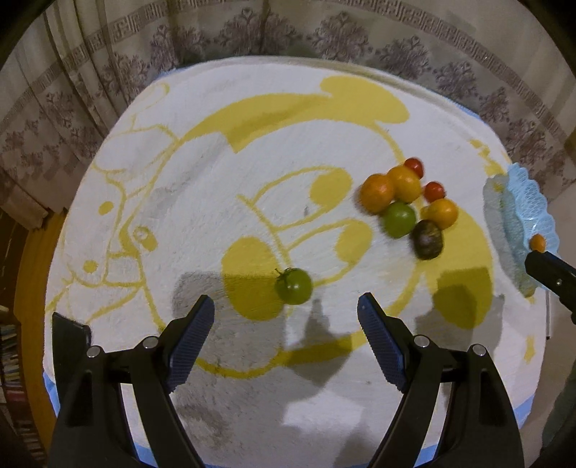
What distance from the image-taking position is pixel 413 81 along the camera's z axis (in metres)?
0.36

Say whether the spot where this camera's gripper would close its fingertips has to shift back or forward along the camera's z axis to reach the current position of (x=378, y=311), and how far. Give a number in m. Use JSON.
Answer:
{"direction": "back", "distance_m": 0.037}

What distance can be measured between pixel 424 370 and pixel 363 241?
158 mm

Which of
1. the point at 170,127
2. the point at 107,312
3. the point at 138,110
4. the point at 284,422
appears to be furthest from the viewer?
the point at 138,110

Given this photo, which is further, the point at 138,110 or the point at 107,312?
the point at 138,110

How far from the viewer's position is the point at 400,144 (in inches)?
9.98

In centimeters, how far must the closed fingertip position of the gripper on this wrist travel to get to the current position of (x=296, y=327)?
6.1

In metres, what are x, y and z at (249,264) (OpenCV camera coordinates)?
(-0.032, 0.023, 0.192)

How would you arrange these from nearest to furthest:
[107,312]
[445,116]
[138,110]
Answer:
[107,312]
[138,110]
[445,116]

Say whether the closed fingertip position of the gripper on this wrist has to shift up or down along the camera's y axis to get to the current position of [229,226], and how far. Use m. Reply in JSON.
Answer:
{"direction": "up", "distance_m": 0.044}

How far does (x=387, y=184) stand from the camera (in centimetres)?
19.2

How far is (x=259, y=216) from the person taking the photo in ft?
0.68

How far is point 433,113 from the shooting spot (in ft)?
0.96

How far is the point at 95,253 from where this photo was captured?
7.11 inches

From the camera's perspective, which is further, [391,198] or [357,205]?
[357,205]

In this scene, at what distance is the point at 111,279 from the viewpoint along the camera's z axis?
175mm

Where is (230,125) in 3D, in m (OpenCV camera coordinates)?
(-0.068, -0.138, 0.242)

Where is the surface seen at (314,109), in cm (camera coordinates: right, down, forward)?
(3.9, -17.3, 26.4)

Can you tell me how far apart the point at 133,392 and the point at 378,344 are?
0.23 metres

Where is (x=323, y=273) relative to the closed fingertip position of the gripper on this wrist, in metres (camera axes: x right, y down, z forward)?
(0.033, -0.003, 0.062)

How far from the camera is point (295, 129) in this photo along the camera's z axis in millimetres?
249

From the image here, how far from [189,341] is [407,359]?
8.8 centimetres

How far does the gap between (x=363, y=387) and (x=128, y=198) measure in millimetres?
312

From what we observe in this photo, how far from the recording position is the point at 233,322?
173 millimetres

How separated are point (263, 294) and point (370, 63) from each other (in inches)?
19.91

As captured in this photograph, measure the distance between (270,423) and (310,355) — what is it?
75 millimetres

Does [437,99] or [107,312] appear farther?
[437,99]
